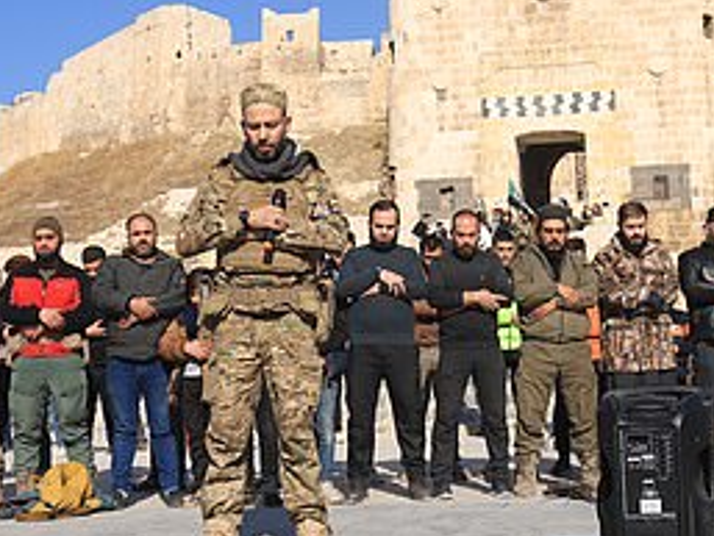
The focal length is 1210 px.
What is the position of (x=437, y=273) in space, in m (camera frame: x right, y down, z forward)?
(0.50, 0.03, 7.53)

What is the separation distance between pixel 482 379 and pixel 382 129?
151 ft

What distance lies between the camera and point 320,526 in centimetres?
482

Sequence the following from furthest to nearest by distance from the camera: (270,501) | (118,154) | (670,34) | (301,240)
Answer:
(118,154) → (670,34) → (270,501) → (301,240)

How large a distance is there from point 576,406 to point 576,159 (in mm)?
35442

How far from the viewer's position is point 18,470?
24.6ft

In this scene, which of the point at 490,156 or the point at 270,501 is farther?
the point at 490,156

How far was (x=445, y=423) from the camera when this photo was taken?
7.57 metres

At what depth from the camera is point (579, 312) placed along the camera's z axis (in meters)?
7.28

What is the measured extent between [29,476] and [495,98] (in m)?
21.4

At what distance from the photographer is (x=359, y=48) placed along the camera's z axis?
180 feet

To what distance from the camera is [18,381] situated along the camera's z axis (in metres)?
7.34

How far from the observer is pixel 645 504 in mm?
4223

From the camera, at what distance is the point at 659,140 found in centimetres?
2688

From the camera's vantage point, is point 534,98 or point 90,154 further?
point 90,154

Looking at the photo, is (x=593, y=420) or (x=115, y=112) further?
(x=115, y=112)

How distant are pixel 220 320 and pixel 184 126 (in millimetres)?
55475

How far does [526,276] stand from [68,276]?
8.96ft

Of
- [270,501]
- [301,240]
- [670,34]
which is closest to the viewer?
[301,240]

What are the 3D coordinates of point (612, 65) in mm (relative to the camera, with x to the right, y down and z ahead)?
(5806, -4610, 27136)

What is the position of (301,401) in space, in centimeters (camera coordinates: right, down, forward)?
(-22, 54, 500)

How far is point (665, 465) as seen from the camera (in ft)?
13.9

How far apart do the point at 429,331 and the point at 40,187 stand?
56.1 m
